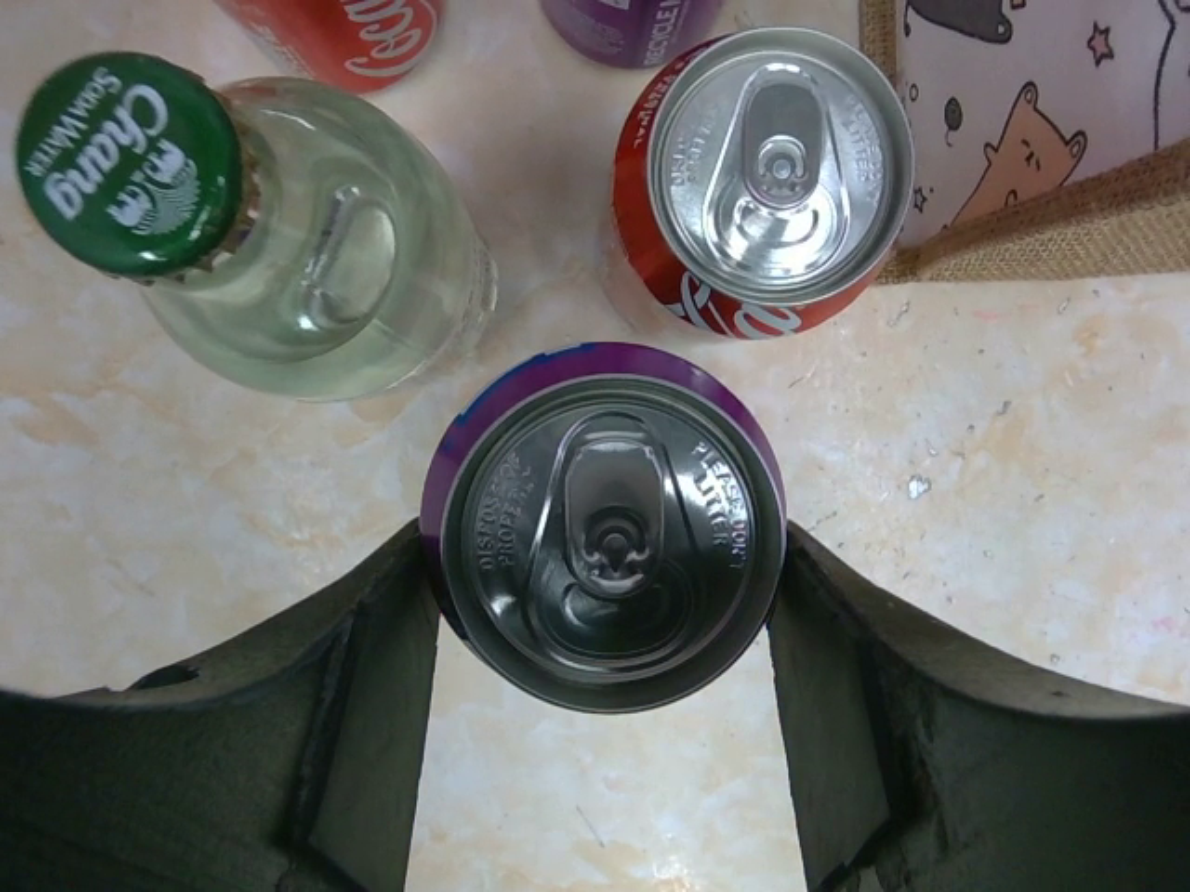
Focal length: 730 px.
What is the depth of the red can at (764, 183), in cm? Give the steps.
Physical span ≈ 6.2 cm
Opposite edges: (613, 174), (910, 192)
Apparent span = √((910 − 613)² + (192 − 174)²) = 298 px
Depth = focal length × physical span / apparent span = 730 × 6.2 / 298 = 15.2 cm
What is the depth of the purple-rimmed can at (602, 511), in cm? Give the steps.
Physical span ≈ 6.1 cm
Opposite edges: (602, 344), (602, 710)
Apparent span = 710 − 344 = 366 px
Depth = focal length × physical span / apparent span = 730 × 6.1 / 366 = 12.2 cm
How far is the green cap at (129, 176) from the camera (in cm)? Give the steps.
Physical span ≈ 2.6 cm
Opposite edges: (129, 52), (129, 275)
Apparent span = 275 − 52 = 223 px
Depth = focal length × physical span / apparent span = 730 × 2.6 / 223 = 8.5 cm
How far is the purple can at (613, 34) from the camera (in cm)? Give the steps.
Physical span ≈ 4.7 cm
Opposite edges: (560, 34), (705, 34)
Apparent span = 705 − 560 = 145 px
Depth = focal length × physical span / apparent span = 730 × 4.7 / 145 = 23.7 cm
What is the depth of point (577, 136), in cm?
25.2
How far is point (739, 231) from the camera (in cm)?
14.7
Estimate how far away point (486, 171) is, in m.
0.252
